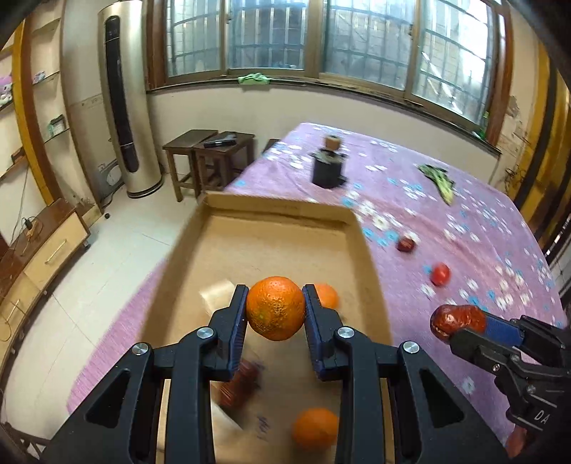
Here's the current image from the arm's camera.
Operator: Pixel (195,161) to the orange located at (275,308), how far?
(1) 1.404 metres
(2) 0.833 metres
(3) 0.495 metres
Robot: (1) 1.404 metres
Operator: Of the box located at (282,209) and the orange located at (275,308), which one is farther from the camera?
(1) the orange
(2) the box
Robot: (2) the box
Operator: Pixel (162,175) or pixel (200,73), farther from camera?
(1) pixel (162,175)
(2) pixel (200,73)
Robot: (1) pixel (162,175)
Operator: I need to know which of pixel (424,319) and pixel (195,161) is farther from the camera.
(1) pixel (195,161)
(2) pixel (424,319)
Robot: (1) pixel (195,161)
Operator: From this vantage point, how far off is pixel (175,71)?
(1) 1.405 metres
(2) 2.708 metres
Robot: (1) 1.405 metres
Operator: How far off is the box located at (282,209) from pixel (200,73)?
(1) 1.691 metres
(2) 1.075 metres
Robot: (1) 1.691 metres
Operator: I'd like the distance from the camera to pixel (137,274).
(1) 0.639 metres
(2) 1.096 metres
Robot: (2) 1.096 metres
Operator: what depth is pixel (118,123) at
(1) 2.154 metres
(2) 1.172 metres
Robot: (2) 1.172 metres
